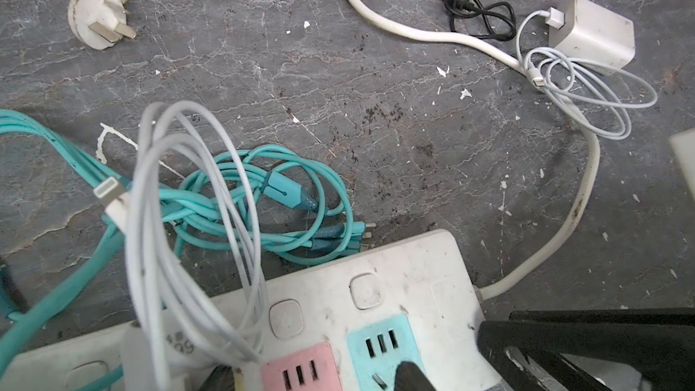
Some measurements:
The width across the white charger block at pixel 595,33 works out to 63 mm.
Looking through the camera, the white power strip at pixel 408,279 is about 171 mm away.
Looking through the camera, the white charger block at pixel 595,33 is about 269 mm away.
